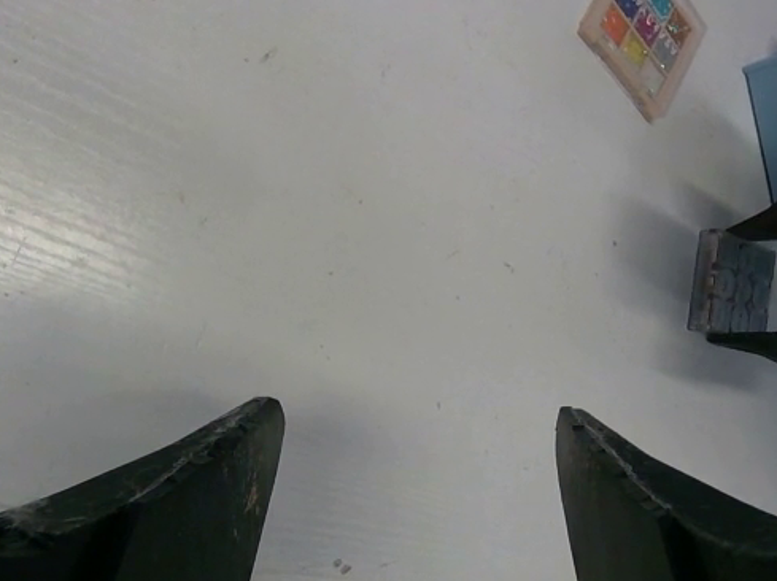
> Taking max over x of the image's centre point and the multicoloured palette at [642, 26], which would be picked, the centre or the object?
the object
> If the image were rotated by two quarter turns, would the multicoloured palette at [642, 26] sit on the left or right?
left
